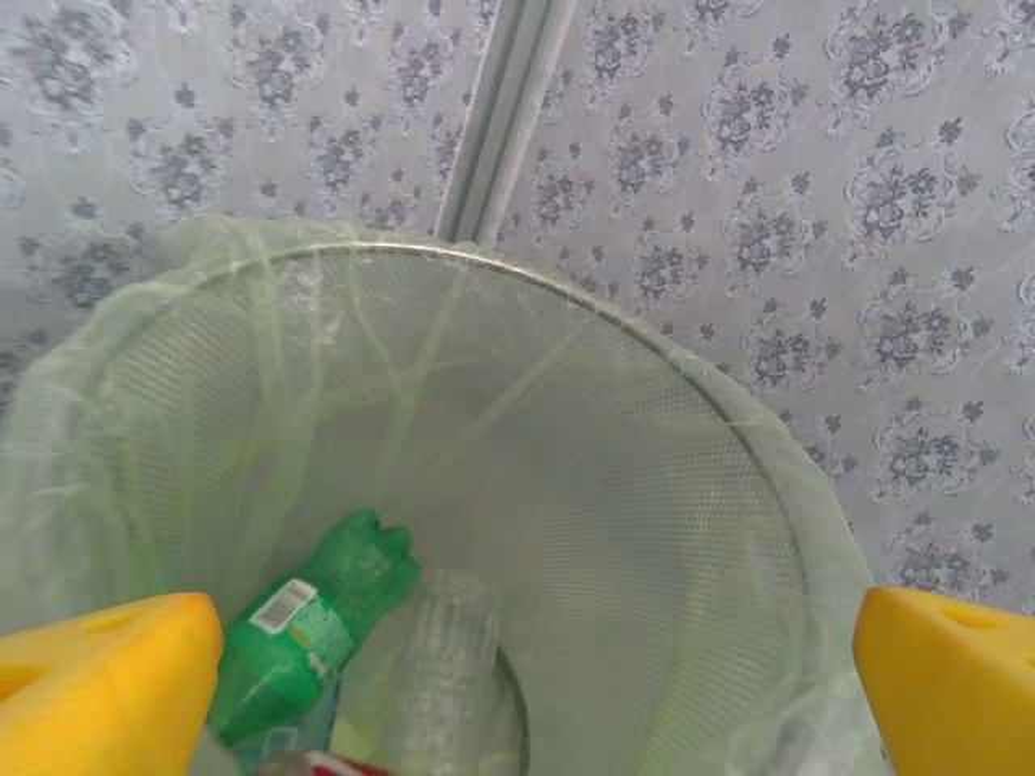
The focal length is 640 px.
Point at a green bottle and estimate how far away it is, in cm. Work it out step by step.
Position in the image: (293, 639)
Edges: (270, 588), (343, 665)
Size in the image = √((343 - 270)² + (665 - 588)²) = 106 px
Real size ≈ 5.6 cm
Distance from the camera = focal length · real size / size in the image = 640 · 5.6 / 106 = 33.8 cm
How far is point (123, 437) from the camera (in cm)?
20.9
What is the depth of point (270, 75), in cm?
39.1
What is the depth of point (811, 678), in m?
0.185
